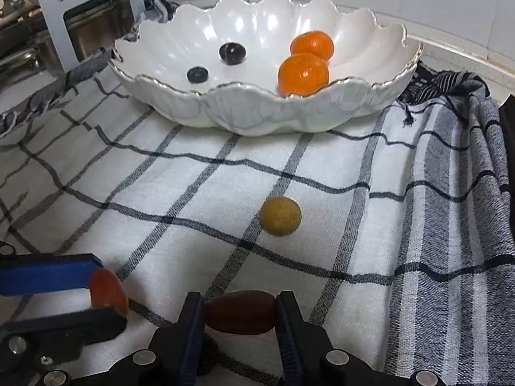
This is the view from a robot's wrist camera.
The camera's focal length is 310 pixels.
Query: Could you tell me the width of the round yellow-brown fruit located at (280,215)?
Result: roughly 24 millimeters
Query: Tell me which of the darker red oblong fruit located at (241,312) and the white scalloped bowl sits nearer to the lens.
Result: the darker red oblong fruit
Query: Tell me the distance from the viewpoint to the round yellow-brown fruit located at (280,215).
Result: roughly 166 millimeters
